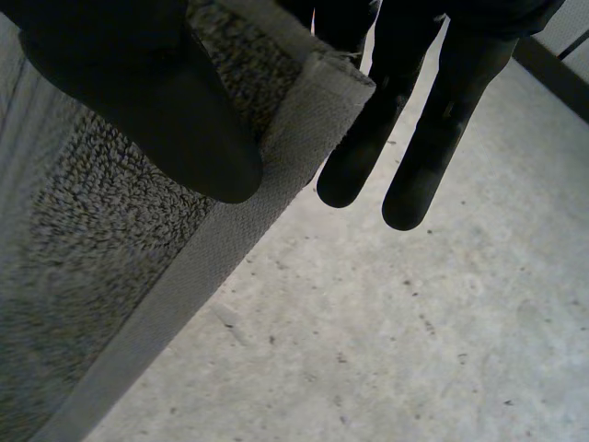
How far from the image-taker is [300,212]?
768 millimetres
